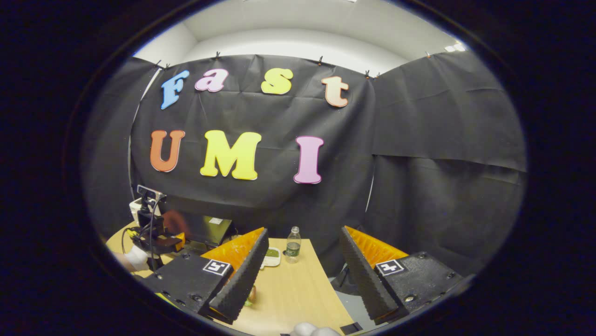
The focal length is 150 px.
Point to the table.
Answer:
(298, 294)

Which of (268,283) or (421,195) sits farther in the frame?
(421,195)

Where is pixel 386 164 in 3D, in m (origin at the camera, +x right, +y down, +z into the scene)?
(0.491, -0.045, 0.749)

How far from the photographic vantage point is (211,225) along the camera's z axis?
0.482m

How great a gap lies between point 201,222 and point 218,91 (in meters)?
0.834

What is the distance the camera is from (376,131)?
81.4cm

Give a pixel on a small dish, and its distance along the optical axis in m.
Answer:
(270, 259), 0.550 m

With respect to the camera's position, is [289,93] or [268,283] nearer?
[268,283]

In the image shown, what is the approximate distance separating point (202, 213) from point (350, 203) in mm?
899

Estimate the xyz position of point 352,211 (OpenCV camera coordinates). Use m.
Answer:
(0.339, 0.292, 0.883)

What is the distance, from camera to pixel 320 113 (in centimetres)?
81.2

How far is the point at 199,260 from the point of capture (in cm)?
6.4

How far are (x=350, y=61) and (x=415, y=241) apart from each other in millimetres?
1409

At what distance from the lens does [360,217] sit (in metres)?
0.892

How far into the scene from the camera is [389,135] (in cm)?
71.4

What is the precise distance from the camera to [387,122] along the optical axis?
730mm

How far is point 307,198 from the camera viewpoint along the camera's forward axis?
2.770 feet

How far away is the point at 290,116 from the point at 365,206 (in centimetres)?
77.8
